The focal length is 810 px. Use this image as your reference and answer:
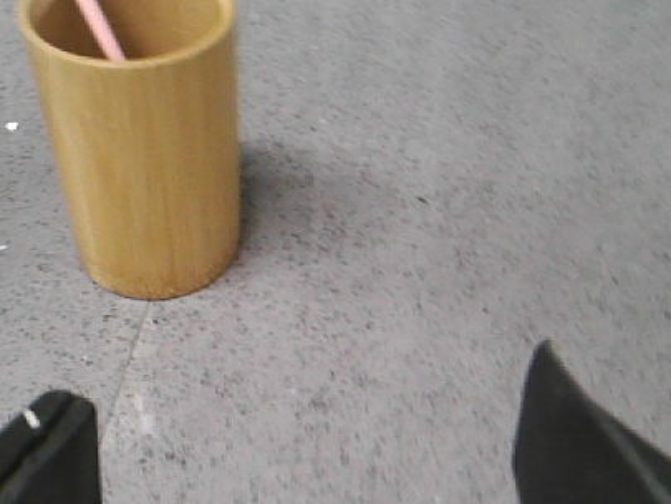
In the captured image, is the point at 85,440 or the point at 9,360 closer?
the point at 85,440

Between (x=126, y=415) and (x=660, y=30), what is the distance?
0.425m

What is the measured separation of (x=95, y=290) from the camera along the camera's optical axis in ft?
1.230

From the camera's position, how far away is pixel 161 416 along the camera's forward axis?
13.15 inches

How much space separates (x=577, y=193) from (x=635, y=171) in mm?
40

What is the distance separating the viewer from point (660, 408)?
353mm

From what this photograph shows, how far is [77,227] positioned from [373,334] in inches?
5.50

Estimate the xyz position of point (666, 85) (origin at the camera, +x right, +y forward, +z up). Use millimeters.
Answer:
(201, 509, 102)

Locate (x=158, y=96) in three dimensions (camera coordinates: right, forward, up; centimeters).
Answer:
(-6.3, 28.6, 5.5)

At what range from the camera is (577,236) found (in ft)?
1.373

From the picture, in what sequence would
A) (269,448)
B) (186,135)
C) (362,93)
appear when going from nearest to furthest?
(186,135), (269,448), (362,93)

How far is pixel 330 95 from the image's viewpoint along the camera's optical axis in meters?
0.485

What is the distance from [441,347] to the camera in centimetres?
36.7

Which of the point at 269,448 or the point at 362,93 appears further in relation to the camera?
the point at 362,93

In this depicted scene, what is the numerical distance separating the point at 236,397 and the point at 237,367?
0.014 metres

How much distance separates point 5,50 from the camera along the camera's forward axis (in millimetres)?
498

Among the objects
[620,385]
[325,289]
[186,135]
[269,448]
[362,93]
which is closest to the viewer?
[186,135]

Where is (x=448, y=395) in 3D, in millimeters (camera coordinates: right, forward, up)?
(47, 351, -60)

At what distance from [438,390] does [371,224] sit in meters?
0.099

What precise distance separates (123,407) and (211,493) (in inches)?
2.11

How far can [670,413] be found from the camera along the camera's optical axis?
0.352 meters

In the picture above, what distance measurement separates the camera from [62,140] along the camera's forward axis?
0.311 m

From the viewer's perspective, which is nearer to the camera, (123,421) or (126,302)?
(123,421)
